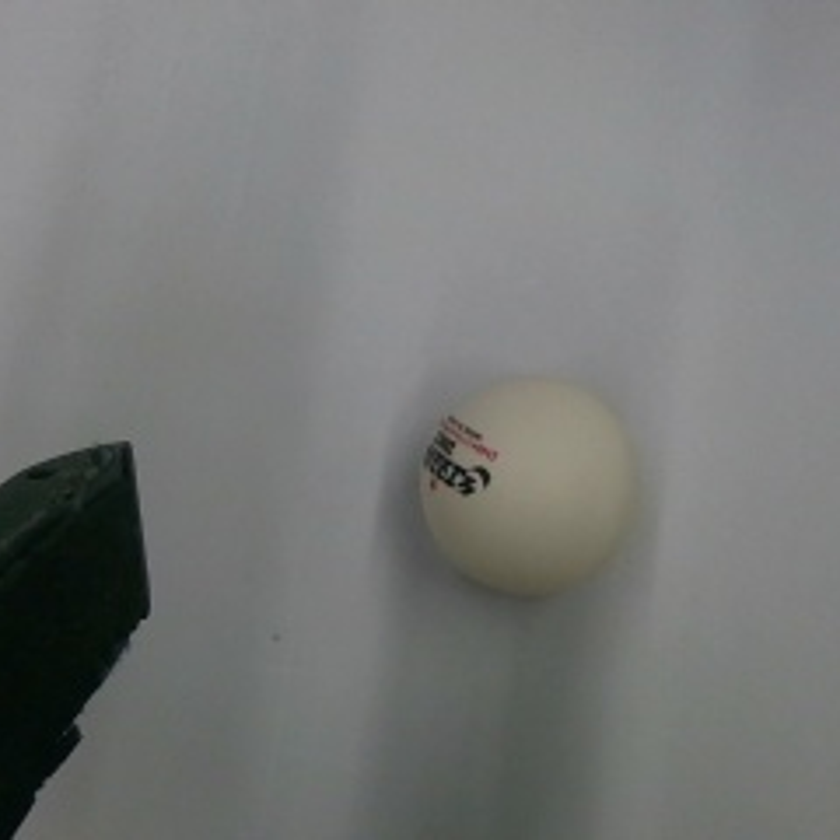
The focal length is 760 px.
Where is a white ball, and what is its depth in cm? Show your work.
Location: (526, 463)
Endpoints: (421, 486), (635, 486)
Size in pixels = 635 - 421 = 214 px
Actual size ~ 3.7 cm
Distance from the camera = focal length * actual size / size in pixels = 760 * 3.7 / 214 = 13.1 cm
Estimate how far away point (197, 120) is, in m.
0.182
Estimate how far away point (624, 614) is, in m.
0.159
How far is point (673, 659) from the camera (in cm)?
15.7
